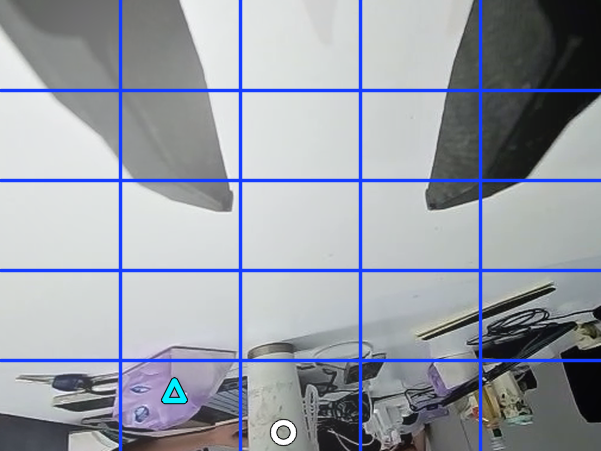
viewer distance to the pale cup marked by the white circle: 41.0 cm.
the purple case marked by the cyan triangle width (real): 12.2 cm.
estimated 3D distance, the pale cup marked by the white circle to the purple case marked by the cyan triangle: 13.2 cm.
